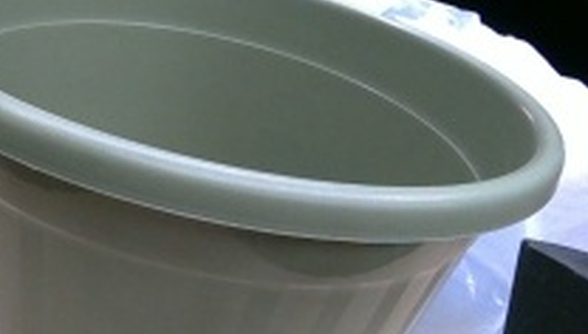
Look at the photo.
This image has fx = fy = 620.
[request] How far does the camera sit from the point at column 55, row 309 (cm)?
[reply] 15.0
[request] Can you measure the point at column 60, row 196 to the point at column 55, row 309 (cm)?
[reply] 3.7
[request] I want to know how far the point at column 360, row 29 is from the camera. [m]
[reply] 0.278
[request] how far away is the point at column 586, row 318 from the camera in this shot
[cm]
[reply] 8.9
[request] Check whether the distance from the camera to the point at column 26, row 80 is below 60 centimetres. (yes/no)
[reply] yes
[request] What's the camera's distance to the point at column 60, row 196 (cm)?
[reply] 13.1
